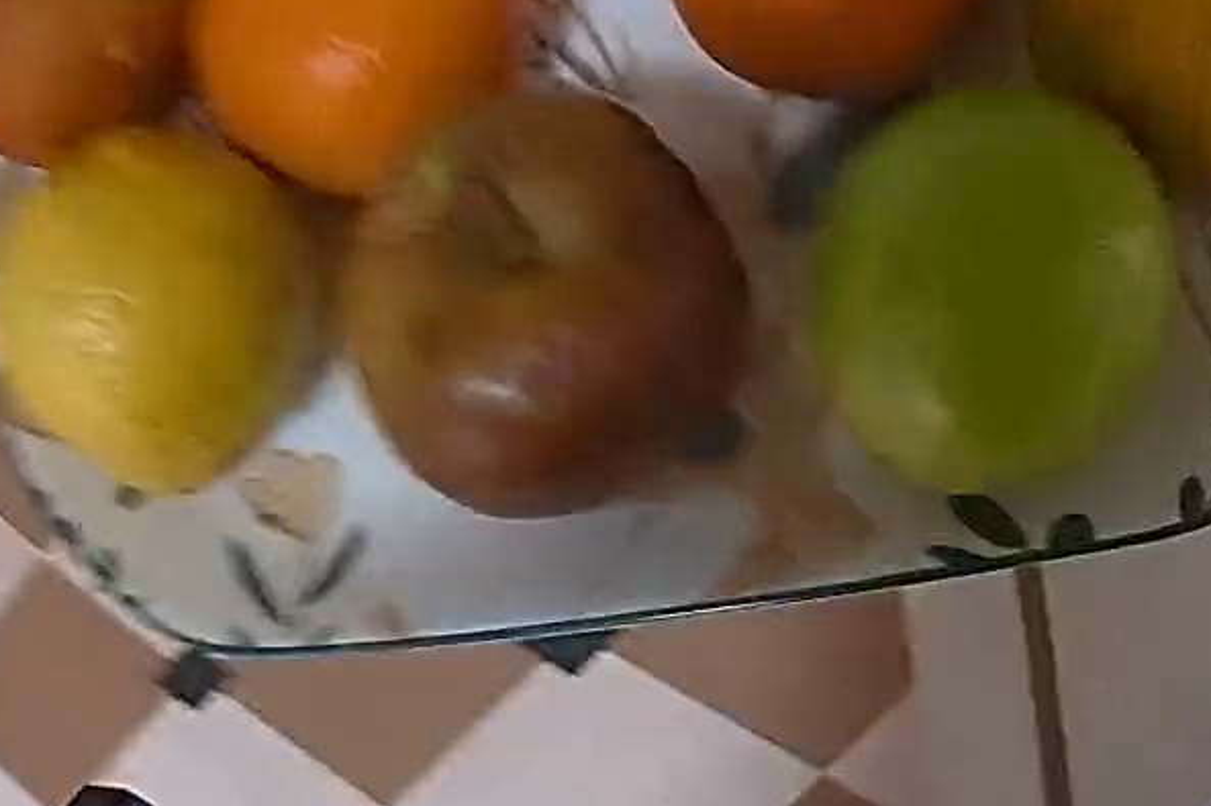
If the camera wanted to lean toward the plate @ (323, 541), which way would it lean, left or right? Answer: left
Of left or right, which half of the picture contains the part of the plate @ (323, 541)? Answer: left
